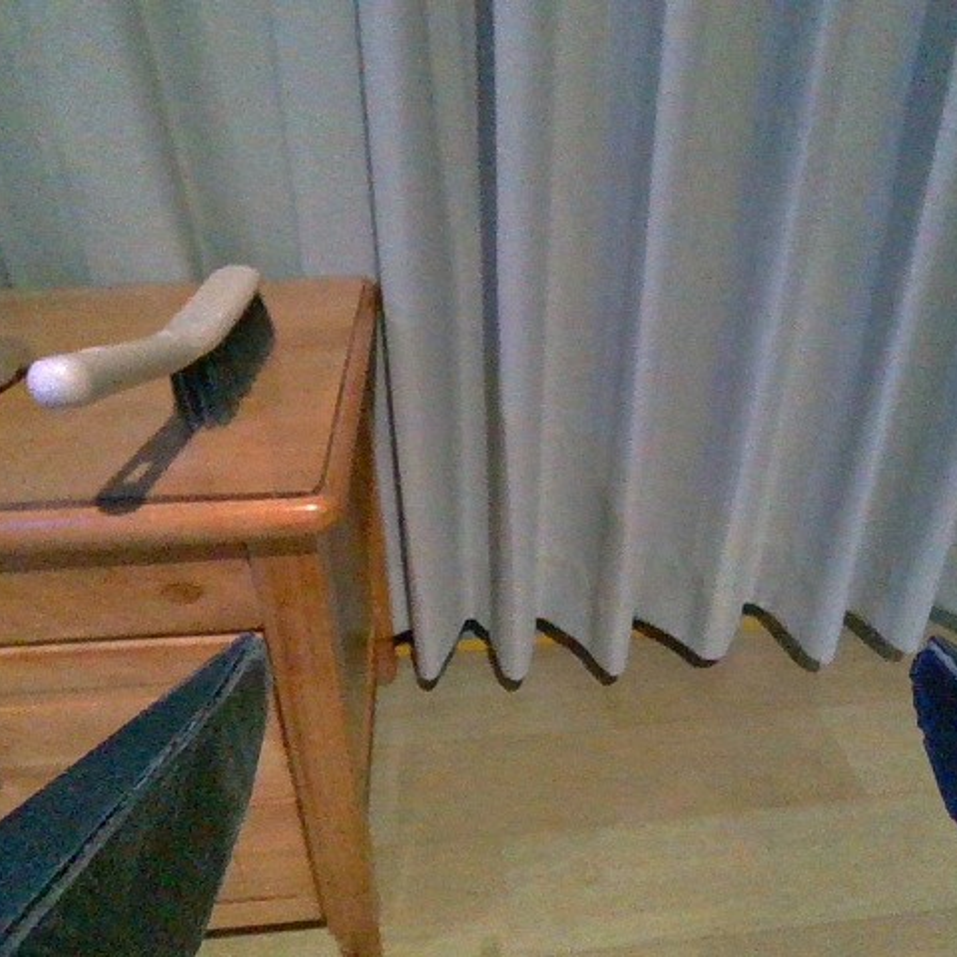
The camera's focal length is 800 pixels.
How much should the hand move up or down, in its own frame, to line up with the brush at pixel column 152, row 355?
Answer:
down 2.9 inches
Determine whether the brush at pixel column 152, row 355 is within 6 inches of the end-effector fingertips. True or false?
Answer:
false
